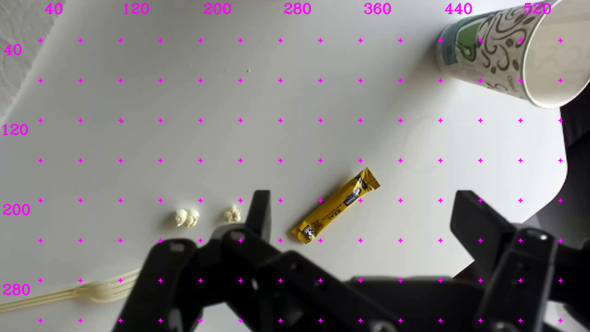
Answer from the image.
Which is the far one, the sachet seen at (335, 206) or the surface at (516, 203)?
the surface at (516, 203)
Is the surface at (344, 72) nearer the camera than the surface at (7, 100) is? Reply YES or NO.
NO
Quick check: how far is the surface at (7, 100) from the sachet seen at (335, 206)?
about 29.5 cm
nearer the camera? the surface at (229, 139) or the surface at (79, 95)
the surface at (79, 95)
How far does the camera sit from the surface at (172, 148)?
about 30.0 cm
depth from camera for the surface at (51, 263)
about 29.9 cm
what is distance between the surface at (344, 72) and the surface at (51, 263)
about 32.0 cm
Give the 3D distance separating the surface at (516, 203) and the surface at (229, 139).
about 42.7 cm
